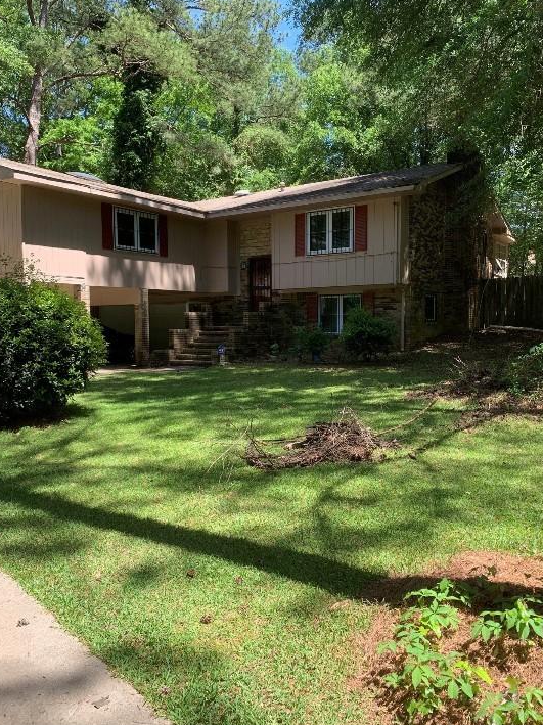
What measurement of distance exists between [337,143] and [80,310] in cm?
2542

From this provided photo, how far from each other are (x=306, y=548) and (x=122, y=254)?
46.6 ft

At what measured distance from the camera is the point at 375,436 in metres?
6.29

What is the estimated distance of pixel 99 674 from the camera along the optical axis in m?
2.58

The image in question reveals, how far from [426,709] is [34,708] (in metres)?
1.56

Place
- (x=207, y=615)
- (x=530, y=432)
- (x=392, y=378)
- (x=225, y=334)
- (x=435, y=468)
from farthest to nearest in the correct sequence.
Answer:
(x=225, y=334)
(x=392, y=378)
(x=530, y=432)
(x=435, y=468)
(x=207, y=615)

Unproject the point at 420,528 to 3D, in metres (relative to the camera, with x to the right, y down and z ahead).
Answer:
(1.03, 1.14, 4.04)

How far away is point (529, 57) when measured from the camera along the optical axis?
9.96 m

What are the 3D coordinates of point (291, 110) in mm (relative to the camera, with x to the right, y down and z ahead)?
(1046, -12907, 29941)

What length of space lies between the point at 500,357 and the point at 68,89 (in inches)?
1019

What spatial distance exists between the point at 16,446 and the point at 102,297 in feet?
40.9

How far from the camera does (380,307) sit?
55.1ft

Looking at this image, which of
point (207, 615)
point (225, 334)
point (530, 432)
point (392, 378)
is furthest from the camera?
point (225, 334)

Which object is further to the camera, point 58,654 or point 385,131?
point 385,131

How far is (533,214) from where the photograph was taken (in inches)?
904

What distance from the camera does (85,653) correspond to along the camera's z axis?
274cm

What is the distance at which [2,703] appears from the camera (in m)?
2.43

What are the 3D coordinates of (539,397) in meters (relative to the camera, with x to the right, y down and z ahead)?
(3.66, 0.47, 8.04)

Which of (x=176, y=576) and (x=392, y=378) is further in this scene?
(x=392, y=378)

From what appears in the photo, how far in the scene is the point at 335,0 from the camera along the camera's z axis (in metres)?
11.7

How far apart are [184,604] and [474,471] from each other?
3.17 m

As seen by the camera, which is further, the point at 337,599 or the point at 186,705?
the point at 337,599

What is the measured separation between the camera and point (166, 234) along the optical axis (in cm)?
1793
